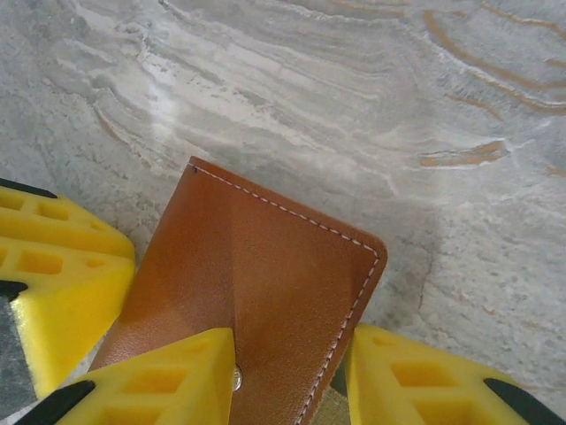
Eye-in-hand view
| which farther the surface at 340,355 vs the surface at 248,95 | The surface at 248,95. |
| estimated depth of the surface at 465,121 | 10.6cm. |
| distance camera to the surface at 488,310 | 9.8cm. |
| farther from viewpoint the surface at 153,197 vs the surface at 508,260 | The surface at 153,197. |
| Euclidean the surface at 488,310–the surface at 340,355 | 4.7cm. |
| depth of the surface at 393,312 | 10.6cm. |
